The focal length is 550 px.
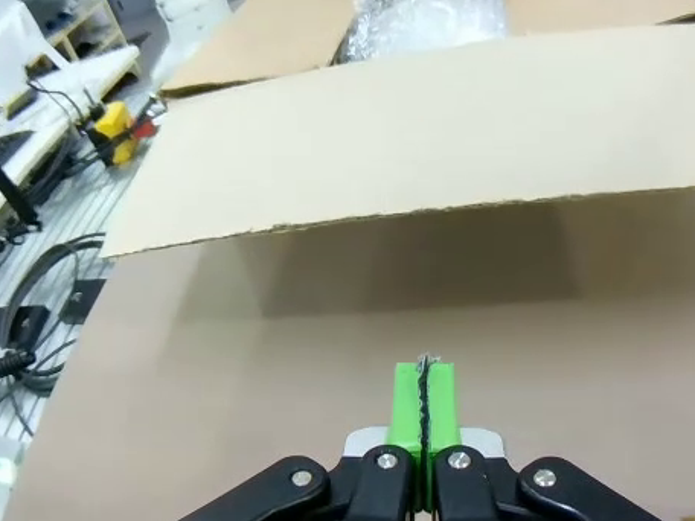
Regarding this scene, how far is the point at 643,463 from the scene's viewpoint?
205mm

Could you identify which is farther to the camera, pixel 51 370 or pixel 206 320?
pixel 51 370

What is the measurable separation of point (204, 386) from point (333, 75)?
7.71 inches

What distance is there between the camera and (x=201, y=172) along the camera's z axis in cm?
28.9

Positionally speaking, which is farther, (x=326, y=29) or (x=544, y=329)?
(x=326, y=29)

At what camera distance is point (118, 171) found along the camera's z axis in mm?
865

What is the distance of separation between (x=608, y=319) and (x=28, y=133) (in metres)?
1.079

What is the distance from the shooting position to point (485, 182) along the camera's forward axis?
0.220 meters

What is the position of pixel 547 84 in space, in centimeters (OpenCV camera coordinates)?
(9.7, -8.6, 24.8)

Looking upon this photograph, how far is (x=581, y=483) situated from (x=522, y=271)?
21.6 centimetres

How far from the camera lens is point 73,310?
624mm

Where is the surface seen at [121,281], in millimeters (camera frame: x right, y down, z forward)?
(-176, 17, 405)

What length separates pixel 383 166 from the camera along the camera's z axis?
0.244 m

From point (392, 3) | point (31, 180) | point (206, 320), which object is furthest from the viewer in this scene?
point (31, 180)

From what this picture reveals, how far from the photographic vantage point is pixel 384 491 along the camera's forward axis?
9.6 centimetres

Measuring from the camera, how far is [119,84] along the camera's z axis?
1156mm

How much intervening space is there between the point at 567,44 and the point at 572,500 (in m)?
0.250

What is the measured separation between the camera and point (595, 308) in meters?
0.267

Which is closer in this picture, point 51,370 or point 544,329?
point 544,329

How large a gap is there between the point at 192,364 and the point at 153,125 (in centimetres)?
68.1

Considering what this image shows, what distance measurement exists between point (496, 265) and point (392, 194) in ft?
0.344

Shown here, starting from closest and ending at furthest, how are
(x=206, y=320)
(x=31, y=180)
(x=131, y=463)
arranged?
(x=131, y=463) → (x=206, y=320) → (x=31, y=180)

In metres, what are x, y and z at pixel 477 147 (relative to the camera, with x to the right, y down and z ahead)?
(0.057, -0.050, 0.234)
